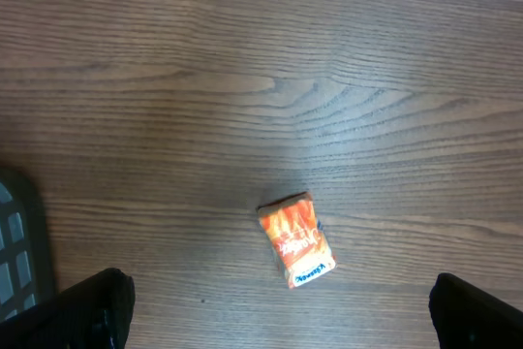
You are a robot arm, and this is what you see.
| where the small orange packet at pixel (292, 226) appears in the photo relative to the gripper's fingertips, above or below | above |
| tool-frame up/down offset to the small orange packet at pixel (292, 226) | 89 millimeters down |
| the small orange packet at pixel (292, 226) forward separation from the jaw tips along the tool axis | 157 millimeters |
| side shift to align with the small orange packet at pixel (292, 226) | 11 millimeters right |
